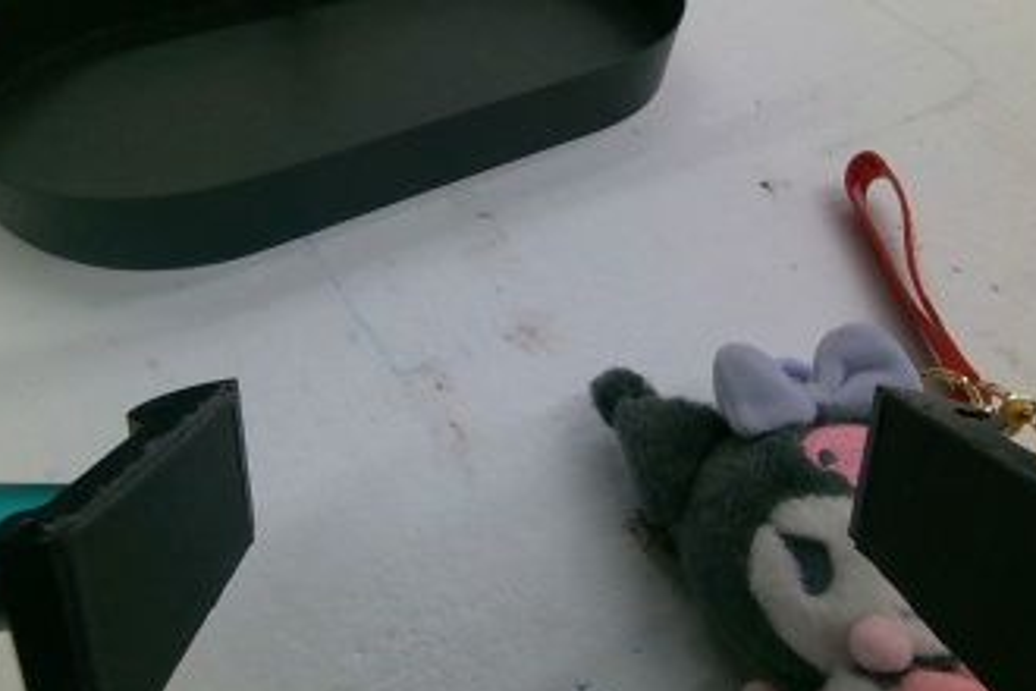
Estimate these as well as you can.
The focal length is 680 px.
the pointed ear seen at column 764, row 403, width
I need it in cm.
approx. 1.7 centimetres
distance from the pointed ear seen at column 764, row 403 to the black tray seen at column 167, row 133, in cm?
approx. 23.3 centimetres
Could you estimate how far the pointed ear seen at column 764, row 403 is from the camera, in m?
approx. 0.154 metres
